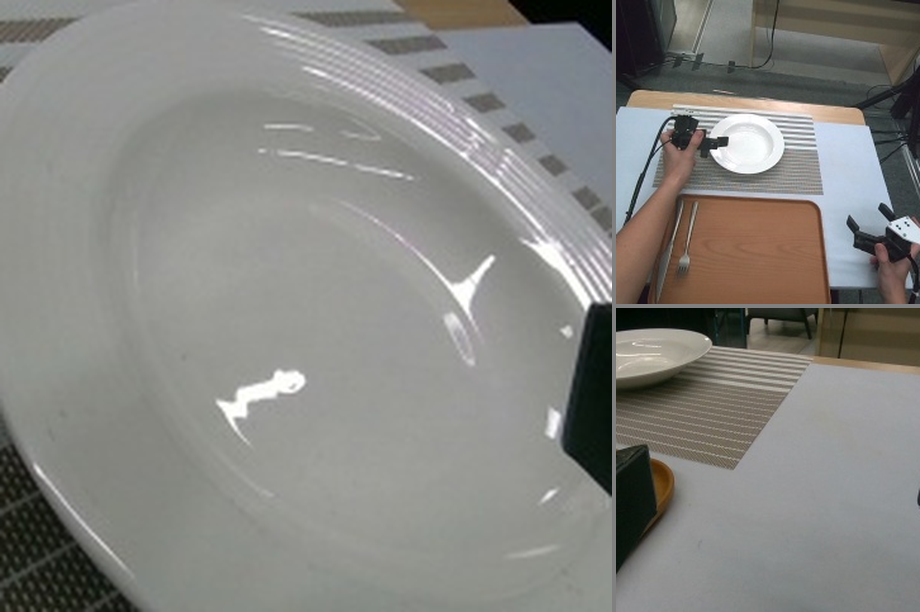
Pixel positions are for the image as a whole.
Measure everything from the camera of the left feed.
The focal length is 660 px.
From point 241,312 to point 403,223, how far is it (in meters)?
0.080

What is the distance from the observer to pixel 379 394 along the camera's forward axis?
0.626 ft

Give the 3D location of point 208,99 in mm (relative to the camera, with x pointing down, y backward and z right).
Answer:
(-61, -194, -29)

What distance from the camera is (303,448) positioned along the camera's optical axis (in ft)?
0.541

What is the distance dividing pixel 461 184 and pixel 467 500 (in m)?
0.112

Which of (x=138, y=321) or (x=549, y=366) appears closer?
(x=138, y=321)

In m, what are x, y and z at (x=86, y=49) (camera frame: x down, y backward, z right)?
(-0.066, -0.165, -0.057)

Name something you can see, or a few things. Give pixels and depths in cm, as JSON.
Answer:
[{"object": "plate", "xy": [269, 351], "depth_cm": 17.8}]

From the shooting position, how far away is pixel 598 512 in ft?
0.587

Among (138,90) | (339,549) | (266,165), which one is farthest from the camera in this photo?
(266,165)

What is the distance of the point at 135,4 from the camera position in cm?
18.5

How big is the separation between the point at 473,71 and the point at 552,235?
6.62 inches

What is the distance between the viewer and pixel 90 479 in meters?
0.104

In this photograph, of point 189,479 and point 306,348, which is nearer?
point 189,479

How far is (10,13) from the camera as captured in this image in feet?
0.700

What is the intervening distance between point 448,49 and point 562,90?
0.087m

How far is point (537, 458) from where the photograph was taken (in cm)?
19.5

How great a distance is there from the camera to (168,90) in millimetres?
183
